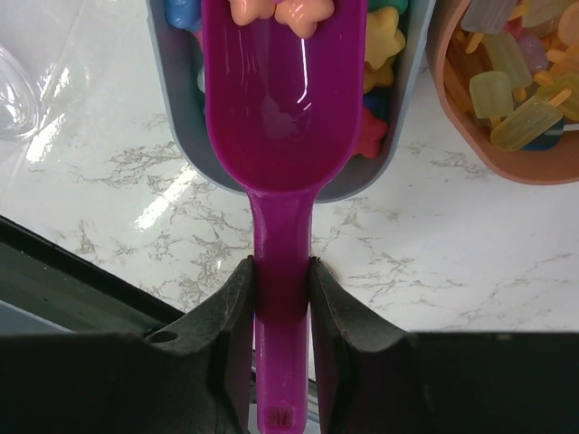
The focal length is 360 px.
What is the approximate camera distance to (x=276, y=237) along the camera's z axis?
0.129 metres

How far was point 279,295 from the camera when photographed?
5.22 inches

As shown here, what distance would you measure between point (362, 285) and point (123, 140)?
0.691 ft

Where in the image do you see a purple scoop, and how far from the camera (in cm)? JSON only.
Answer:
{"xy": [285, 99], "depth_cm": 12.2}

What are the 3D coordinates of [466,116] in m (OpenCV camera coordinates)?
(0.081, -0.046, 0.160)

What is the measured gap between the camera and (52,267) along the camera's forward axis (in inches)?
13.37

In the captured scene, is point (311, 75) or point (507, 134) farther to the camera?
point (507, 134)

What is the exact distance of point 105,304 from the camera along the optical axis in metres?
0.373

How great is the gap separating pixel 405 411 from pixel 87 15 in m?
0.213

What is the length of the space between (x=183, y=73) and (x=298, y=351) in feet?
0.406

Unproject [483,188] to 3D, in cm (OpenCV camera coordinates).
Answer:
(11.9, -1.8, 21.4)

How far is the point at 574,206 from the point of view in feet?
0.705

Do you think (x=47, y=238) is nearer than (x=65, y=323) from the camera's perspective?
Yes

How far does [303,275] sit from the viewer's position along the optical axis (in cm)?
13.3

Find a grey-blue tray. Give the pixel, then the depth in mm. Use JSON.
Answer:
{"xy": [181, 81], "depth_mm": 150}

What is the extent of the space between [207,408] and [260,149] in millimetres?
85

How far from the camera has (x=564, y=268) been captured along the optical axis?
0.253m

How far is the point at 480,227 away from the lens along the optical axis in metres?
0.236

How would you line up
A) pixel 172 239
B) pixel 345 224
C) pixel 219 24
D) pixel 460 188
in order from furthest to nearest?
pixel 172 239
pixel 345 224
pixel 460 188
pixel 219 24
